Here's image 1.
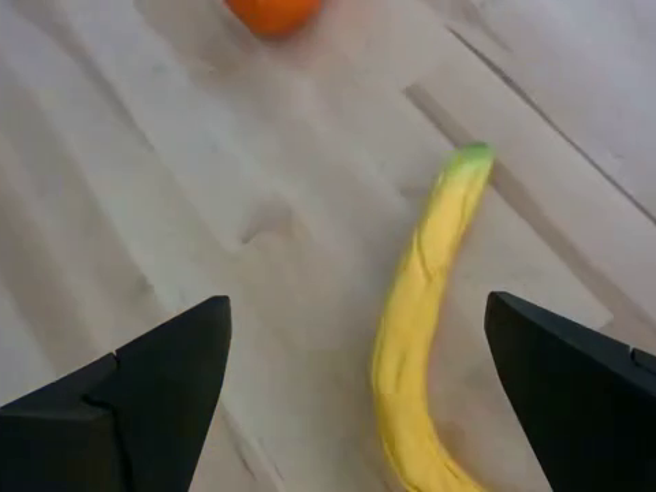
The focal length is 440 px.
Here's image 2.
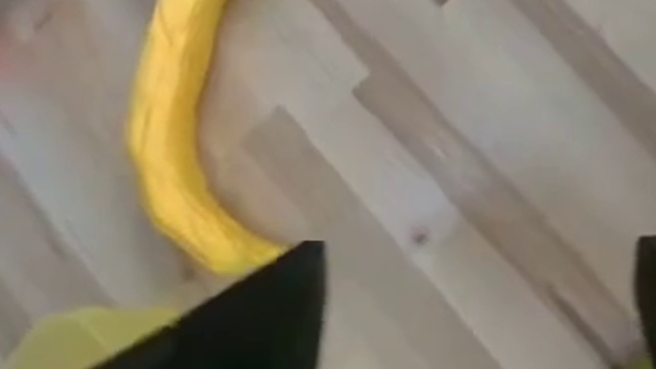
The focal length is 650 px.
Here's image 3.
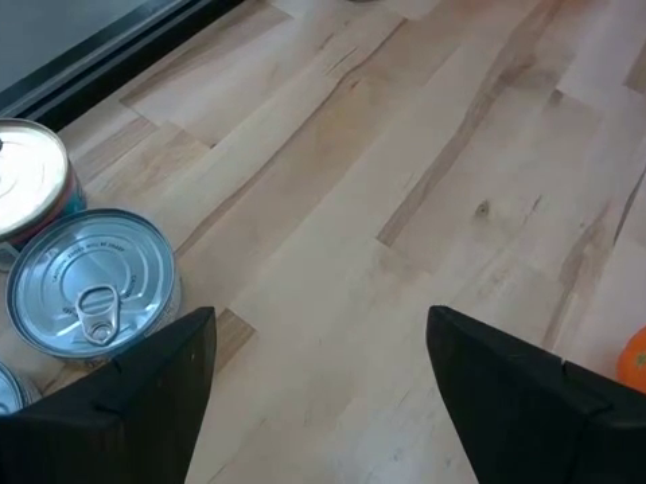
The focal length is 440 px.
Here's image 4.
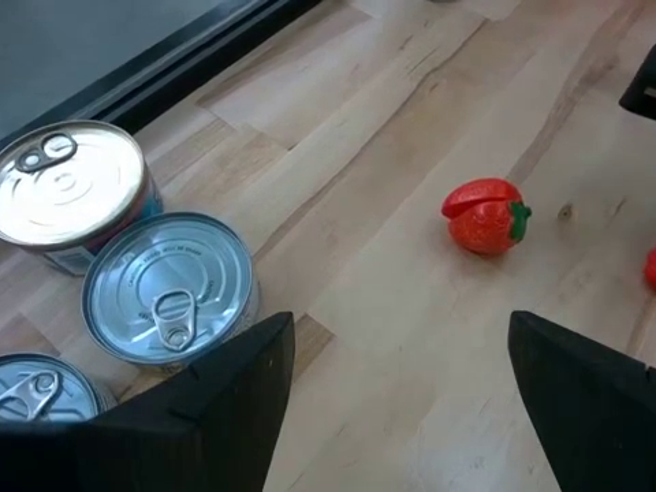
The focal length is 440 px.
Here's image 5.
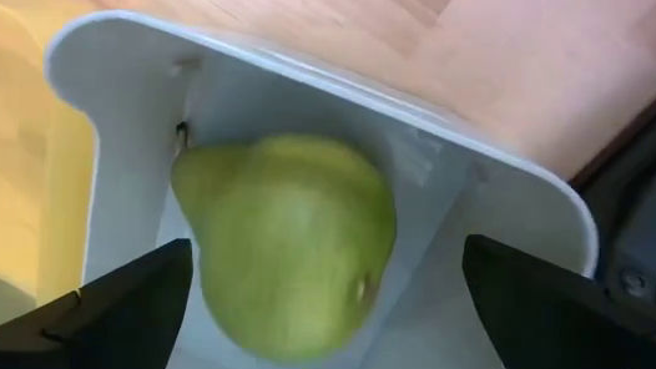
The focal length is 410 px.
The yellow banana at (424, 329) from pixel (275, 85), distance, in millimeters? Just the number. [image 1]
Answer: 166
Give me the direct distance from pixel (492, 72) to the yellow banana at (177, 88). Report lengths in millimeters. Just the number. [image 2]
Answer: 143
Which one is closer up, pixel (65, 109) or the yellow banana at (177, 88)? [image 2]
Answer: yellow banana at (177, 88)
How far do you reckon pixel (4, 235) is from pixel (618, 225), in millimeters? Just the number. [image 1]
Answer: 352
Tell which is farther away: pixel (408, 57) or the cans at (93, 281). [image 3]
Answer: pixel (408, 57)
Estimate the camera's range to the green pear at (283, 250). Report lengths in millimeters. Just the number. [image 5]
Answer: 127
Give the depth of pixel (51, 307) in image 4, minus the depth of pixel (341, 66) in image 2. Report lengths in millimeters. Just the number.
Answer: -50
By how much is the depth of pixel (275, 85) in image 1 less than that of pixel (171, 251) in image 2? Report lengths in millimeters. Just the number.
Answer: 84
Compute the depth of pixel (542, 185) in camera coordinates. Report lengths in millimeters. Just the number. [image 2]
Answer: 282
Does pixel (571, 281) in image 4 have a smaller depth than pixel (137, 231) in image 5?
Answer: No
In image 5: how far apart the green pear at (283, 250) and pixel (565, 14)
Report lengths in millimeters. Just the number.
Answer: 129
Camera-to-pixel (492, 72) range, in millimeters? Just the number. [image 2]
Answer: 290
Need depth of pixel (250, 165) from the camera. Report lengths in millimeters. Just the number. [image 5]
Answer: 139
